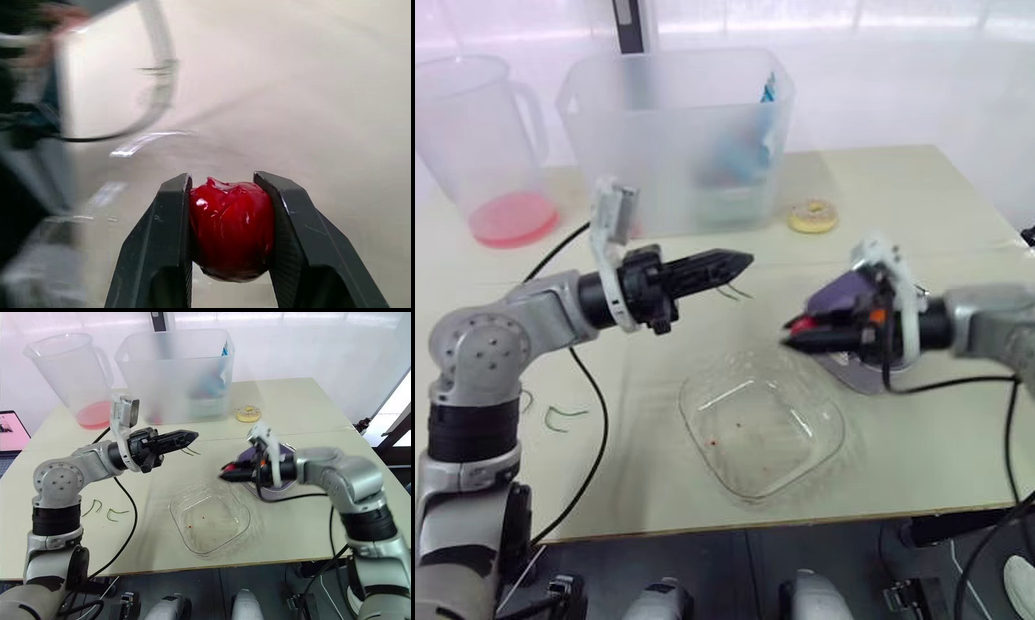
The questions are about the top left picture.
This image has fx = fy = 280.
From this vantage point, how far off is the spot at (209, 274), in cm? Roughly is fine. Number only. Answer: 8
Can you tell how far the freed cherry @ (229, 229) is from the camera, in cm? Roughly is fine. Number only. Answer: 7
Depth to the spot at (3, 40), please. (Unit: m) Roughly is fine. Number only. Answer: 0.25
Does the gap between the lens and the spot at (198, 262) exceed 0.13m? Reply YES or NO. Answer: NO
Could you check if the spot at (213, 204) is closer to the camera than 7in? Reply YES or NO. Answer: YES
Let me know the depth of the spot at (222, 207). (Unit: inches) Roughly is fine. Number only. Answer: 3
